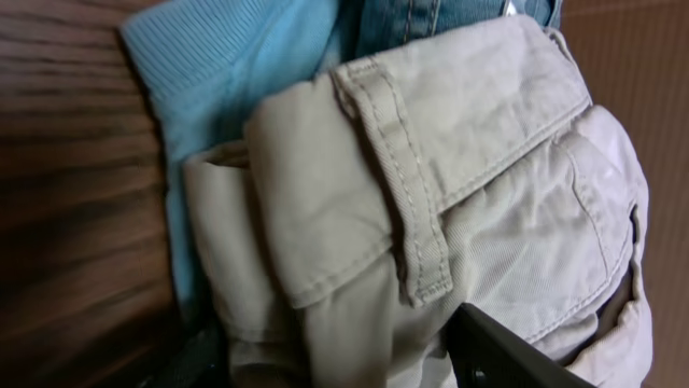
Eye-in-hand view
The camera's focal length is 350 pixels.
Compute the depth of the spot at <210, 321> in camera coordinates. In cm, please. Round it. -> Around 8 cm.
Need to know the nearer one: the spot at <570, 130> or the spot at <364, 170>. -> The spot at <364, 170>.
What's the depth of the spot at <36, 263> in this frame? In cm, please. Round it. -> Around 7 cm.
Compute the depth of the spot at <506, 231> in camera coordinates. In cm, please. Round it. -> Around 9 cm.
